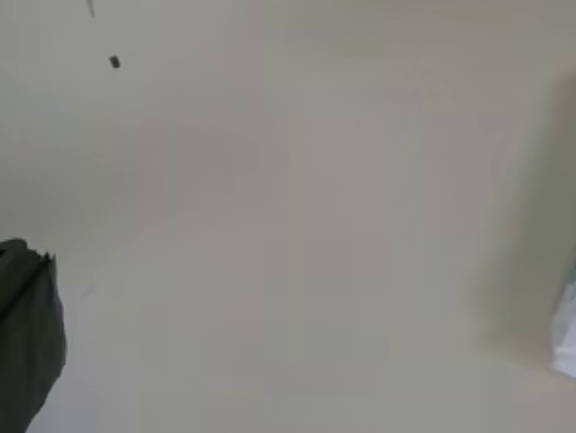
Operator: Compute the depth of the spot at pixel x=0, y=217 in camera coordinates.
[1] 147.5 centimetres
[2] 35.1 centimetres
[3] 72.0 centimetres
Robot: 2
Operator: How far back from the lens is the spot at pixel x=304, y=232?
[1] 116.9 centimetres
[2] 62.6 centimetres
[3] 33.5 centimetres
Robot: 3
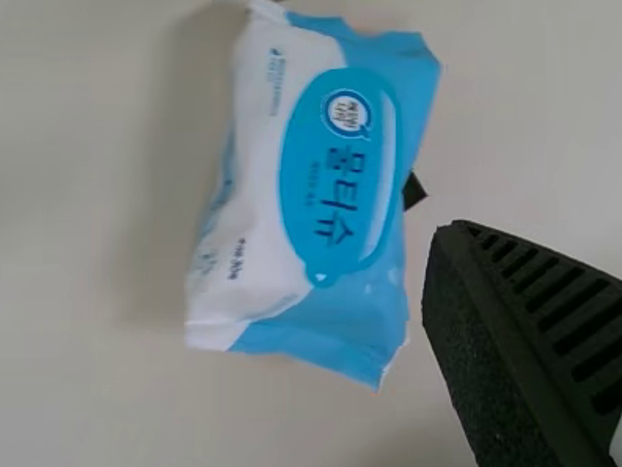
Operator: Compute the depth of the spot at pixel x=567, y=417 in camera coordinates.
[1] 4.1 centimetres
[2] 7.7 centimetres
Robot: 2
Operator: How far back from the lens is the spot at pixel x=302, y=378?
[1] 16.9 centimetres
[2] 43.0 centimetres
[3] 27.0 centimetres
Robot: 3
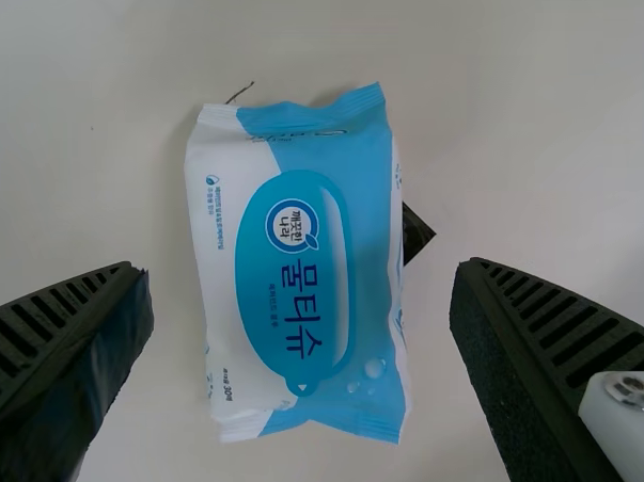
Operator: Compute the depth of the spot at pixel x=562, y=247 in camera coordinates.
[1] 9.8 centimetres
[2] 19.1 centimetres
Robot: 2
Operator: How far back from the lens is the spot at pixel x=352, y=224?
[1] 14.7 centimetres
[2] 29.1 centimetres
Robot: 1
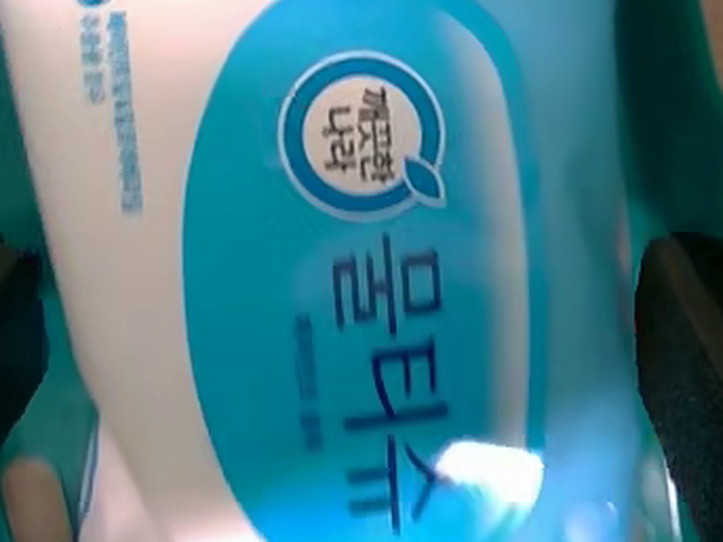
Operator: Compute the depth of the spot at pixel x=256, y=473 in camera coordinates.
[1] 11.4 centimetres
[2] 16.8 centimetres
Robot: 1
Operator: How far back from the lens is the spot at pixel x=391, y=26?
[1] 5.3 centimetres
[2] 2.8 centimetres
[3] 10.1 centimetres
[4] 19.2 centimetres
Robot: 3
